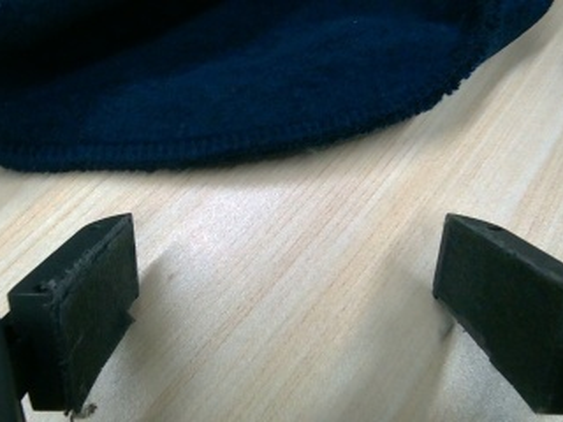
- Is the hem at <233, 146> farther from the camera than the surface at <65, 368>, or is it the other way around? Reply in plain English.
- Out of the hem at <233, 146> and the surface at <65, 368>, the one further from the camera is the hem at <233, 146>.
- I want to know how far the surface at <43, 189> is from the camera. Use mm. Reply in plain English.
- The surface at <43, 189> appears at a camera distance of 114 mm.
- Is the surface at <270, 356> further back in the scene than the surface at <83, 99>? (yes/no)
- No.
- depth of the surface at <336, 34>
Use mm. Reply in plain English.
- In this image, the depth of the surface at <336, 34> is roughly 140 mm.
